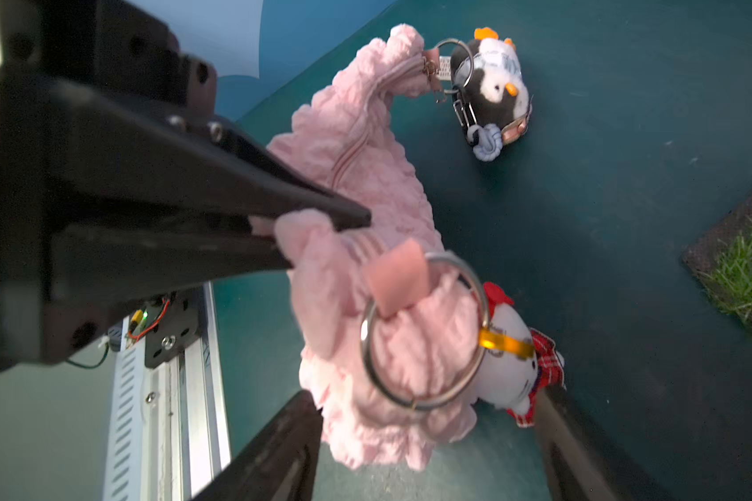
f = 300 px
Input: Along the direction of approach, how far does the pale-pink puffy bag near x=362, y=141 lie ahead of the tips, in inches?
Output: Approx. 5.1 inches.
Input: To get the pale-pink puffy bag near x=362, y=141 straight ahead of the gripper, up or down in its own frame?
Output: It's up in the gripper's frame.
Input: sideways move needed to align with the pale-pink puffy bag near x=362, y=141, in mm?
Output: Something like 36 millimetres left.
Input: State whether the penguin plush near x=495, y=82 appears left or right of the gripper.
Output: For the penguin plush near x=495, y=82, it's right.
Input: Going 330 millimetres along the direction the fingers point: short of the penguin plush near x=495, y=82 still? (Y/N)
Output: N
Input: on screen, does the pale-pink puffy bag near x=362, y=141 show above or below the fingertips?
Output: The pale-pink puffy bag near x=362, y=141 appears above the fingertips in the picture.
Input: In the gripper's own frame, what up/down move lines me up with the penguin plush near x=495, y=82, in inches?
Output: Move 3.5 inches up.
